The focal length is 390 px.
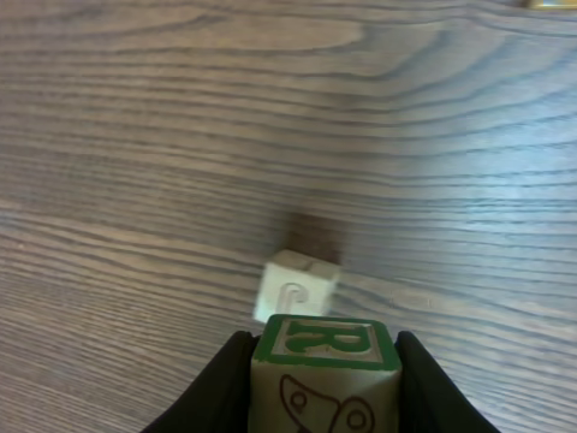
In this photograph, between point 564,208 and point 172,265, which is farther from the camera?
point 172,265

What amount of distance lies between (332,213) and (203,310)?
9.2 cm

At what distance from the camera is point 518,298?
0.579ft

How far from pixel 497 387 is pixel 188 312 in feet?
0.547

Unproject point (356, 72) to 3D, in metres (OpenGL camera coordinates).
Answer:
(0.033, 0.070, -0.188)

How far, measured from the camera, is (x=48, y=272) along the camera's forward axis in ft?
0.819

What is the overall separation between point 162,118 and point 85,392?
0.580 feet

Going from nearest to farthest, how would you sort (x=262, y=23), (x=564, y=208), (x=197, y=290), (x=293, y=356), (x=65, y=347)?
(x=293, y=356)
(x=564, y=208)
(x=262, y=23)
(x=197, y=290)
(x=65, y=347)

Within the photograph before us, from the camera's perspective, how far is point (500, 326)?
0.180 m

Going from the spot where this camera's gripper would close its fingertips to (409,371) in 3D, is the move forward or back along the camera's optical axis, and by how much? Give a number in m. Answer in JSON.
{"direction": "back", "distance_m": 0.022}

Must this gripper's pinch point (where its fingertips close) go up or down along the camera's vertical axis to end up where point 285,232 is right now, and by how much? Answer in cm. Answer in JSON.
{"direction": "up", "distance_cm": 2.5}

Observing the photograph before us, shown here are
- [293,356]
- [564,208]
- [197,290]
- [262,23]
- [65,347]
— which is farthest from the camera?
[65,347]

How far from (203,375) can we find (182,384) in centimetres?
17.9

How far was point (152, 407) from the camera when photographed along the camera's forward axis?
23.8cm

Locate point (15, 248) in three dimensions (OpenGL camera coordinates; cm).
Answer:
(-17.1, -2.0, -25.5)

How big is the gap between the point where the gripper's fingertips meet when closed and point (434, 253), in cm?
11.3

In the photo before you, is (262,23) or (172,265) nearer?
(262,23)

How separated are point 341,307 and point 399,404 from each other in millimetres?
124

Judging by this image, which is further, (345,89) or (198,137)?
(198,137)

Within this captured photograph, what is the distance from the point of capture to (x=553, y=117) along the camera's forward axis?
0.544 ft

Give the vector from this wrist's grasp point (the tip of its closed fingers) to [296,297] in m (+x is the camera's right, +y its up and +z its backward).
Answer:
(-0.002, -0.002, -0.078)

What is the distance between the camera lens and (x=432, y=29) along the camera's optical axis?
0.580 ft

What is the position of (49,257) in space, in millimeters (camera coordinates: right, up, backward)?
(-146, -25, -248)

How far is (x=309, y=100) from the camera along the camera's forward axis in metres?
0.196

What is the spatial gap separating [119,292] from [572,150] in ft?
0.815

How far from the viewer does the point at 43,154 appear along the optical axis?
24.3 cm

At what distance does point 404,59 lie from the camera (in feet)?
0.595
